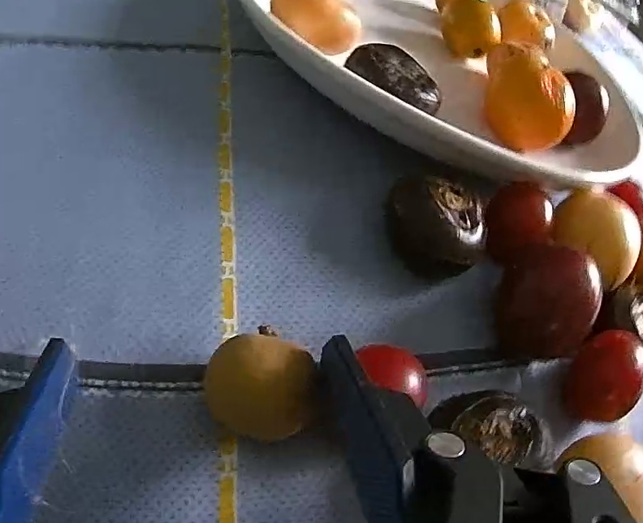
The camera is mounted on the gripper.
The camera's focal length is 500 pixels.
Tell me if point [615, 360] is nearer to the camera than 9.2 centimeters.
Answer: no
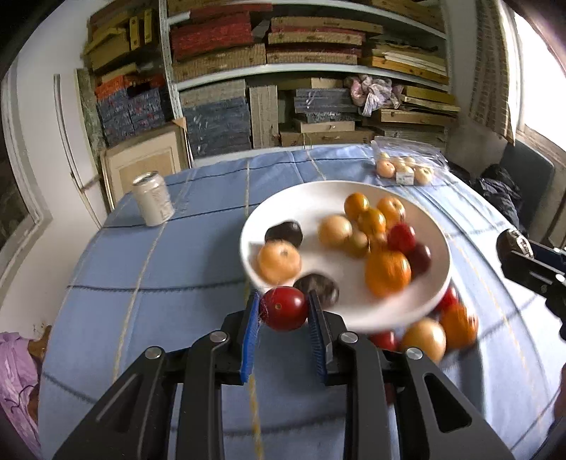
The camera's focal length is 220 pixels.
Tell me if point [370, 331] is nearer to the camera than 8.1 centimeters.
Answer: no
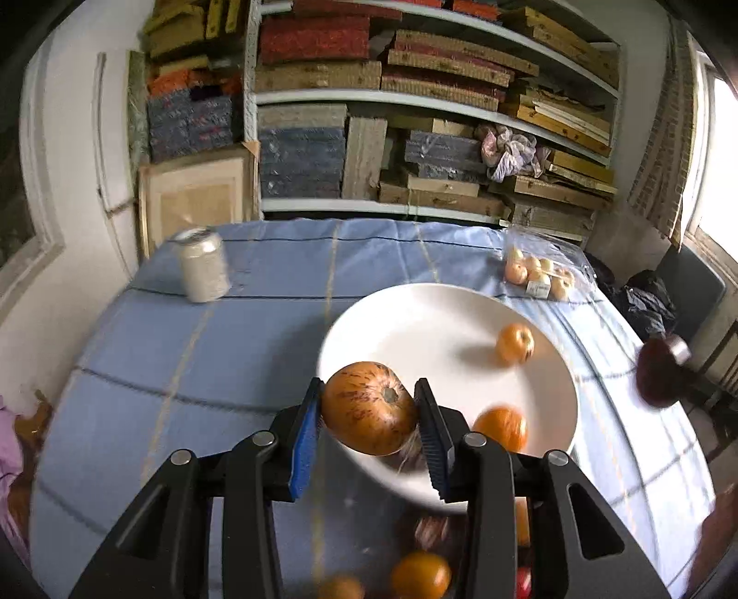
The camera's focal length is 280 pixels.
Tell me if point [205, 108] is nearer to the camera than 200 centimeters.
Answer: yes
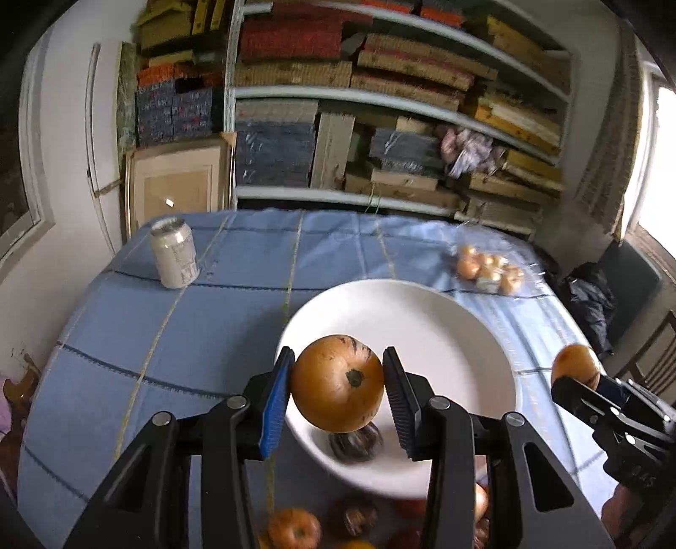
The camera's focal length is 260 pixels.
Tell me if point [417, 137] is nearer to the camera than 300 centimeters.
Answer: yes
